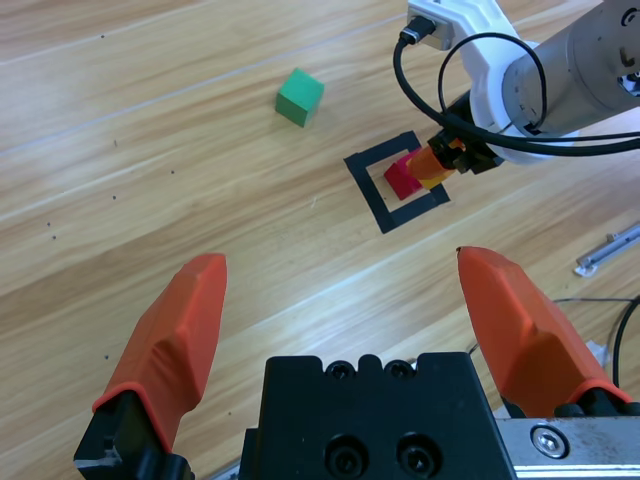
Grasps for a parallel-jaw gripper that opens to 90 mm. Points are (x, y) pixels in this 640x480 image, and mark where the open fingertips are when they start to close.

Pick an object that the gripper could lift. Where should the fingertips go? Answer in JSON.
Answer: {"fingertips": [[276, 89], [321, 117]]}

